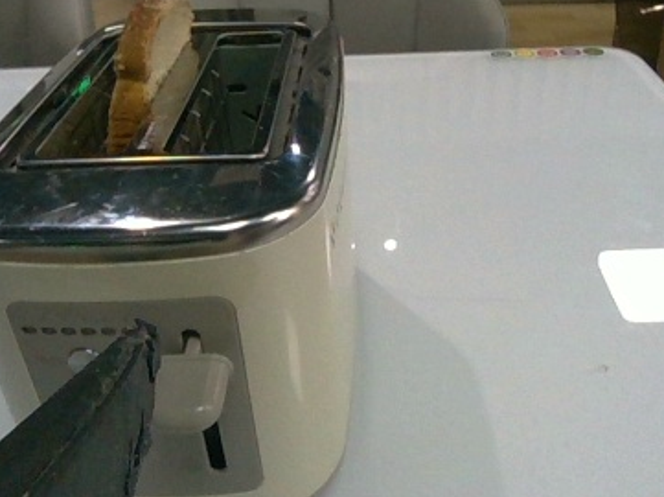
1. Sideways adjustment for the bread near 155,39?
0.108 m left
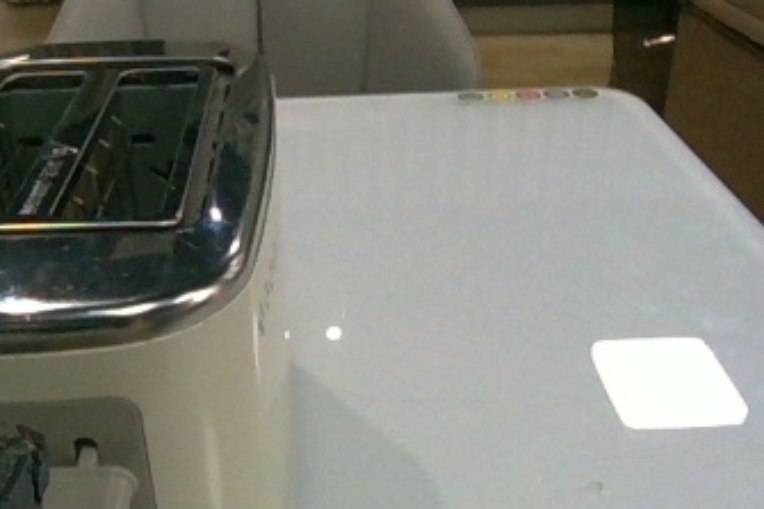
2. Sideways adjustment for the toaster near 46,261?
0.086 m left
